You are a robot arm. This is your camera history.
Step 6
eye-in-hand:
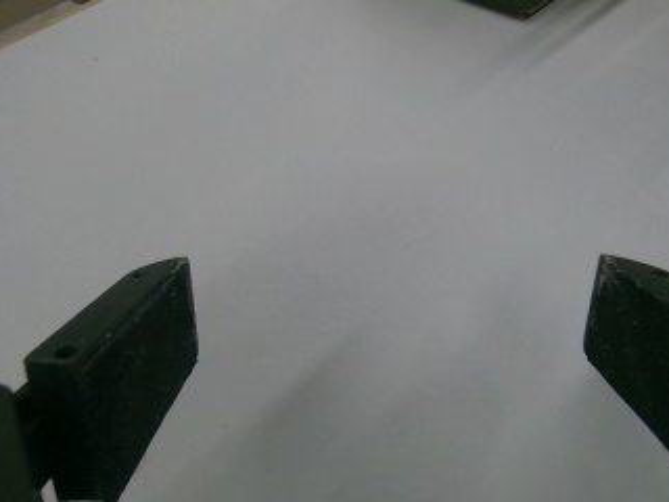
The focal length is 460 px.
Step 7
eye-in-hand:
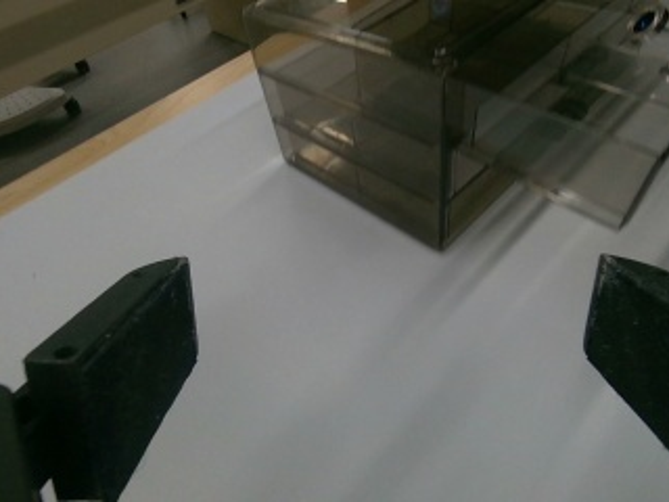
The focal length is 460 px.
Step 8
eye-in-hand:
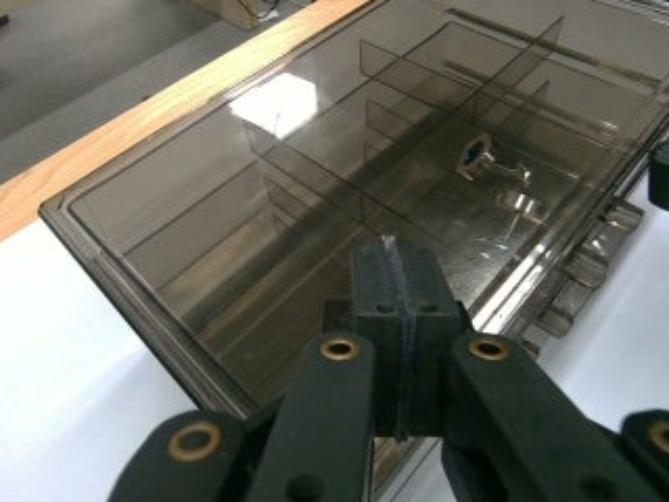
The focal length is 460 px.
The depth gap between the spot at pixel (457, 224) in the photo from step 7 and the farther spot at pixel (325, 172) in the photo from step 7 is 44 millimetres.
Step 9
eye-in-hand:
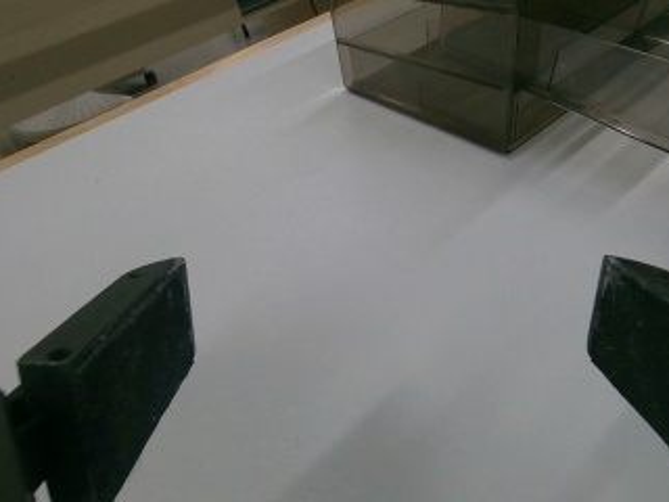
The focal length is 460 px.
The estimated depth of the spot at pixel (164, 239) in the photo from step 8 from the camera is 188 millimetres.
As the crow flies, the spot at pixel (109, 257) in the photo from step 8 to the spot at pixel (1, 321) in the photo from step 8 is 161 millimetres.
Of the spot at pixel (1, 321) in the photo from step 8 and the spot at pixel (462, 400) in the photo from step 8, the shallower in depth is the spot at pixel (462, 400) in the photo from step 8.
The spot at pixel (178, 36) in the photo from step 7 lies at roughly 1963 millimetres from the camera.
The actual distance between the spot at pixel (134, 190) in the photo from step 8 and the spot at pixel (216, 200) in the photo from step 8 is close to 39 millimetres.
